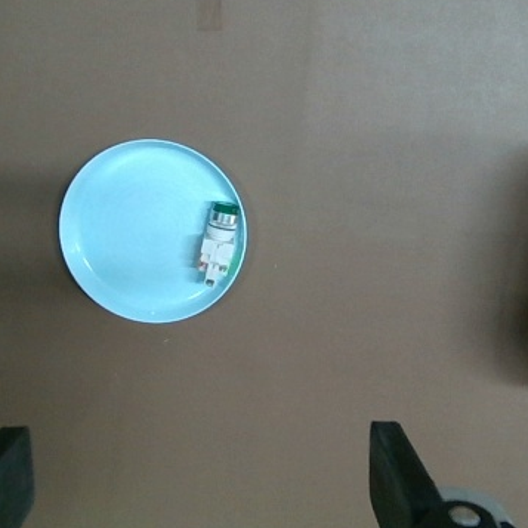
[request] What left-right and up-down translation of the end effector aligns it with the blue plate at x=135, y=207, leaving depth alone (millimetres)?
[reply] Translate 95 millimetres left and 39 millimetres up.
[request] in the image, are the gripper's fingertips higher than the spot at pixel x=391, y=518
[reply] Yes.
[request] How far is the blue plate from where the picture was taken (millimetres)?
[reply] Its depth is about 575 millimetres.
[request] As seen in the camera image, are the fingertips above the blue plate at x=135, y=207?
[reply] No.
